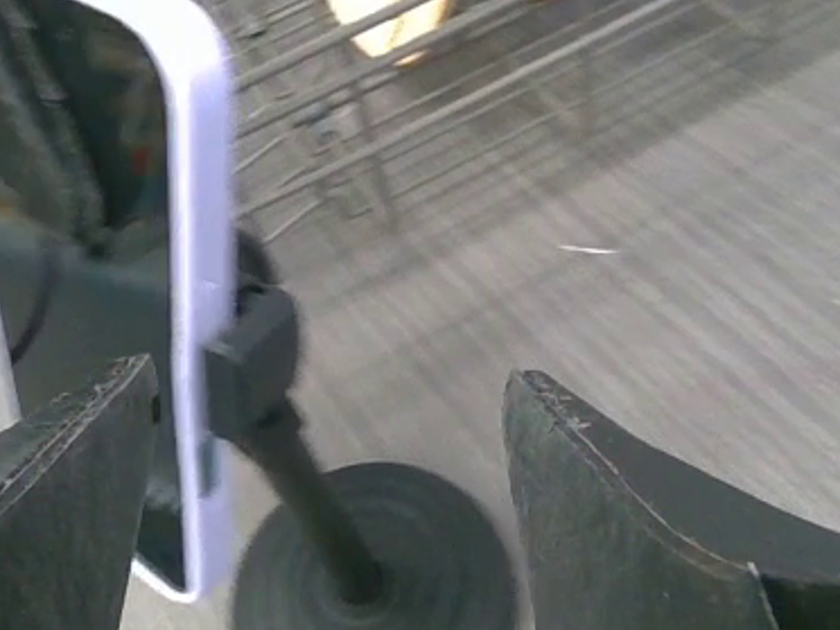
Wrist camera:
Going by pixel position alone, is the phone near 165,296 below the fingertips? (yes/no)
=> No.
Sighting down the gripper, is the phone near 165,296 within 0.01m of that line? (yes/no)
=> no
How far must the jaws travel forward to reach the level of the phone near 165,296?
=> The forward distance from the fingertips along the gripper's axis to the phone near 165,296 is 1.8cm.
